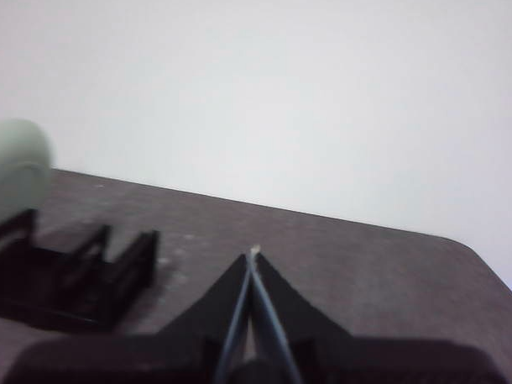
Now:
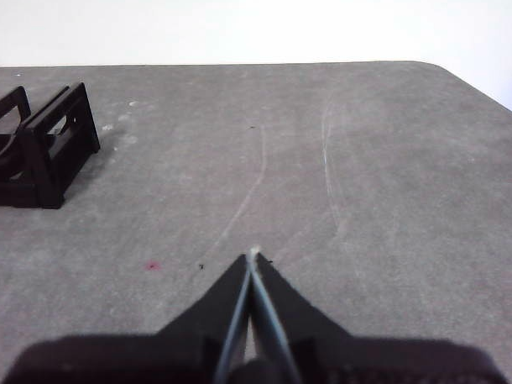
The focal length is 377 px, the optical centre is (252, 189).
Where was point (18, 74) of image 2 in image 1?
[99, 185]
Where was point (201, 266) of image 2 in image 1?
out of view
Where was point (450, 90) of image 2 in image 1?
[480, 281]
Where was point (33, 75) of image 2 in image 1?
[111, 188]
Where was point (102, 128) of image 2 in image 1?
[159, 261]
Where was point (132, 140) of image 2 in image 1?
[181, 280]
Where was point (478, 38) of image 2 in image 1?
out of view
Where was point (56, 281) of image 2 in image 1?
out of view
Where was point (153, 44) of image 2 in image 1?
[216, 181]
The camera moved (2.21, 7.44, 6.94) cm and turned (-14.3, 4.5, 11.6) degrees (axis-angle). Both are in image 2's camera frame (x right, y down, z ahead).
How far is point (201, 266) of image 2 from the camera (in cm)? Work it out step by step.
Match in image 1: out of view, so can't triangulate
Depth: about 29.4 cm
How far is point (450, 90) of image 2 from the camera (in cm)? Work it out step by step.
Match in image 1: (480, 281)
Lens distortion: small
Without the rotation = (480, 281) rotated by (14.3, -4.5, -11.6) degrees = (442, 142)
Shift in y = 142 - 90 = 52 px
Pixels from centre = 142 - 189 = -47 px
Depth = (focal length * move down - pixels from centre * move ahead) / shift = (377 * 7.44 - (-47) * 6.94) / 52 = (2804.88 - (-326.18)) / 52 = 3131.06 / 52 = 60.2 cm
